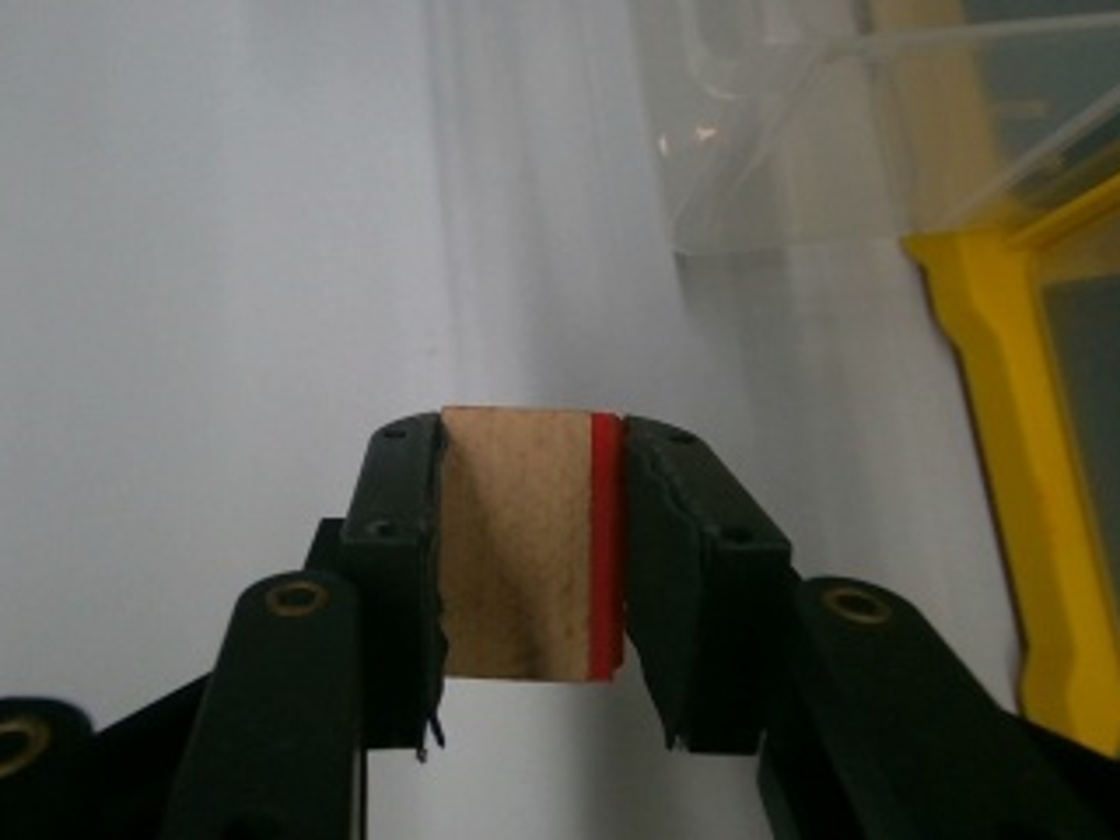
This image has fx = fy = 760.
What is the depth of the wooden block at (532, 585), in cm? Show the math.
Actual size: about 3.0 cm
Endpoints: (532, 411), (532, 680)
Apparent size = 680 - 411 = 269 px
Distance = focal length * actual size / apparent size = 760 * 3.0 / 269 = 8.5 cm
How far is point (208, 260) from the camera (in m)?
0.21
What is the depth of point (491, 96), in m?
0.22
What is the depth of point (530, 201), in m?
0.22
